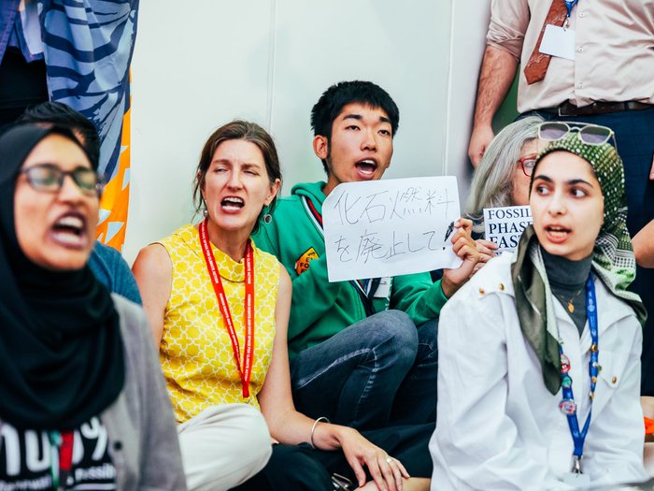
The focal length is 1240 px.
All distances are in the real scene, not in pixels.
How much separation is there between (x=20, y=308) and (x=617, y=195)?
1.67m

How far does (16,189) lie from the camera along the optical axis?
1957 mm

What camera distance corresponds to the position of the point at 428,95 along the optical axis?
511 centimetres

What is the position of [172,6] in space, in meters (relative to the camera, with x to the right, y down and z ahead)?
(-0.54, -0.84, 4.38)

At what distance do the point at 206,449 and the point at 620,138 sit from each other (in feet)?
7.99

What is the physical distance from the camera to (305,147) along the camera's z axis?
4.72 meters

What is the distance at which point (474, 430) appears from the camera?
2.85 metres

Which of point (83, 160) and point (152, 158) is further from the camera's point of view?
point (152, 158)

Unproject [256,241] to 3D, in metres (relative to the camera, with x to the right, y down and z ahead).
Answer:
(-0.22, -0.01, 3.97)

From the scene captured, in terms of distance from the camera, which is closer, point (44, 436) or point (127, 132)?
point (44, 436)

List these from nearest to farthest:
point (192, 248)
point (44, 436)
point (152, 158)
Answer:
1. point (44, 436)
2. point (192, 248)
3. point (152, 158)

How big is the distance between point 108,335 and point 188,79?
2.49m

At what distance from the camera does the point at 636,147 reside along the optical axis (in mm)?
4599

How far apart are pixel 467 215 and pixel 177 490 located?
2.16 metres

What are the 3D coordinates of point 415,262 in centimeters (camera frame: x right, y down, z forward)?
(28, 5, 391)

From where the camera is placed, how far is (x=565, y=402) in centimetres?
292

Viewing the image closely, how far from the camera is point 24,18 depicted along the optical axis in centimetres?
294

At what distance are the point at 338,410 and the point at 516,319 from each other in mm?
849

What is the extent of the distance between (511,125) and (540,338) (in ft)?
4.97

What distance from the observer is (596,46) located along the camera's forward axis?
183 inches

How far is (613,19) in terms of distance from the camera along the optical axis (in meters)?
4.68

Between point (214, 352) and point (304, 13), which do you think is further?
point (304, 13)

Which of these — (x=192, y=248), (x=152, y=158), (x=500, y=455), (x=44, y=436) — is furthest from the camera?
(x=152, y=158)
